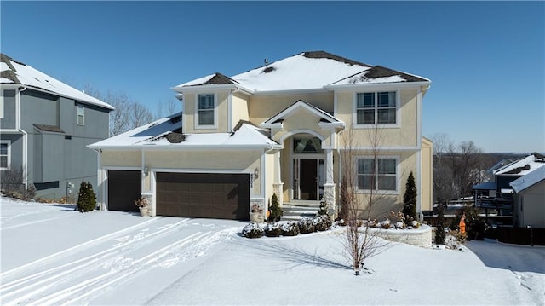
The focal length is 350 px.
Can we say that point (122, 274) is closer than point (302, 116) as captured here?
Yes

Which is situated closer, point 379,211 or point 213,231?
point 213,231

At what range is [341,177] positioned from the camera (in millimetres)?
15289

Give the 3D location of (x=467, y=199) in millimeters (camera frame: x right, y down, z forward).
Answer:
(28424, 6717, 51562)

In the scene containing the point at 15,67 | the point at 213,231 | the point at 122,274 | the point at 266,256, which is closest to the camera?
the point at 122,274

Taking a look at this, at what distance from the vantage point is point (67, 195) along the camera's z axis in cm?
2447

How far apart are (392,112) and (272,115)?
5557 millimetres

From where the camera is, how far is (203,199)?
15203mm

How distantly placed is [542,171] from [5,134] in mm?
30943

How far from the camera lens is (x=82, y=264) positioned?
8.99m

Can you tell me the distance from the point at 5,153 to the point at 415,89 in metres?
23.1

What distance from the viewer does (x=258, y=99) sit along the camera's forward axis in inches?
687

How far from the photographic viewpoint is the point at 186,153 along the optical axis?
15.3m

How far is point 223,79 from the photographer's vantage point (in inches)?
624

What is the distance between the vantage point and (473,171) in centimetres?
5803

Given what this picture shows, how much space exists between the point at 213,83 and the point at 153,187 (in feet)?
17.4

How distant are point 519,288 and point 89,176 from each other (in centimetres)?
2730

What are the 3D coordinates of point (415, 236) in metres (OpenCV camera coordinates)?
(5.23, 3.06, 12.94)

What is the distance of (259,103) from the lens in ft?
57.4

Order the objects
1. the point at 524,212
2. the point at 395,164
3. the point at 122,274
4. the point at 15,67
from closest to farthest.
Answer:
the point at 122,274 < the point at 395,164 < the point at 524,212 < the point at 15,67

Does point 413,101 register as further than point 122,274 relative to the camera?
Yes

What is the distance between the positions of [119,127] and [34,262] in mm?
34463

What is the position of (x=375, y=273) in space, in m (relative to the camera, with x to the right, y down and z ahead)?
(2.59, 3.00, 8.83)
